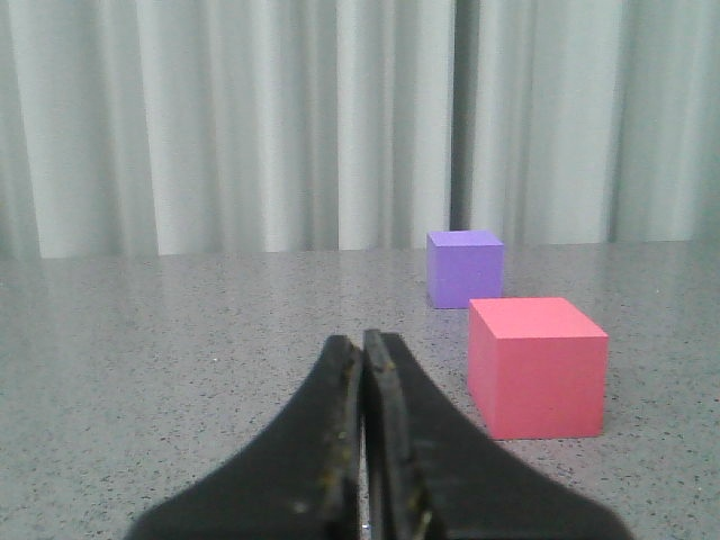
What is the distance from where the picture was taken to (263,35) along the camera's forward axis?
0.651m

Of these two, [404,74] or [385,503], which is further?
[404,74]

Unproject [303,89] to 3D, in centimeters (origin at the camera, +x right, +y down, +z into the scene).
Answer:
(-7.2, -19.4, 69.0)

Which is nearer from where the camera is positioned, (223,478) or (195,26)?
(223,478)

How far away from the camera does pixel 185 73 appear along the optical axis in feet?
2.200

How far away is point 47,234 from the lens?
692 mm

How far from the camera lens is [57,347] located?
0.436 metres

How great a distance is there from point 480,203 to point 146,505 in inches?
22.03

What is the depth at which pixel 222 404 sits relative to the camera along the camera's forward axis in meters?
0.346

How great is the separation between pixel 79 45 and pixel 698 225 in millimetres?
824

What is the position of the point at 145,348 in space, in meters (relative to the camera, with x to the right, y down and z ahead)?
(-0.167, 0.080, 0.430)

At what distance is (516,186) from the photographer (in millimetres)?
738

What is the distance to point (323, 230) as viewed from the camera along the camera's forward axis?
73.4cm

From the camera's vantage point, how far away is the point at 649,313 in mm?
484

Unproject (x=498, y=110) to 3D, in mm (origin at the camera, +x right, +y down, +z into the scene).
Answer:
(173, -169, 695)

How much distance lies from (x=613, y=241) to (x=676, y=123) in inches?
6.66

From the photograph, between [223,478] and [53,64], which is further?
[53,64]

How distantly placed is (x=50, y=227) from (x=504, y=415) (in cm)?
61.7

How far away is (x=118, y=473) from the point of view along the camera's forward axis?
0.928ft

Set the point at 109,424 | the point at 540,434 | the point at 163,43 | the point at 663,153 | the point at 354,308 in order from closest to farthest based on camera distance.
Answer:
the point at 540,434, the point at 109,424, the point at 354,308, the point at 163,43, the point at 663,153

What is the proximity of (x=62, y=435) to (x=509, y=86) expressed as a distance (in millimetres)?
604

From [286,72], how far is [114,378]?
423 millimetres

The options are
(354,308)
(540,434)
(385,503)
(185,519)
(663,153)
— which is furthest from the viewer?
(663,153)
